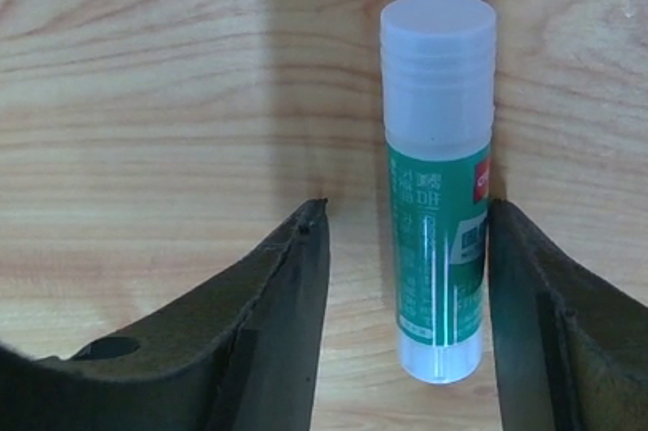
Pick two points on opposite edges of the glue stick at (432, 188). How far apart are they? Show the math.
Real size ~ 1.8 cm
Opposite edges: (390, 188), (487, 188)
Size in pixels = 487 - 390 = 97 px
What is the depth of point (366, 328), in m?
0.170
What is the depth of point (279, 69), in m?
0.134
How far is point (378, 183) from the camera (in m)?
0.147
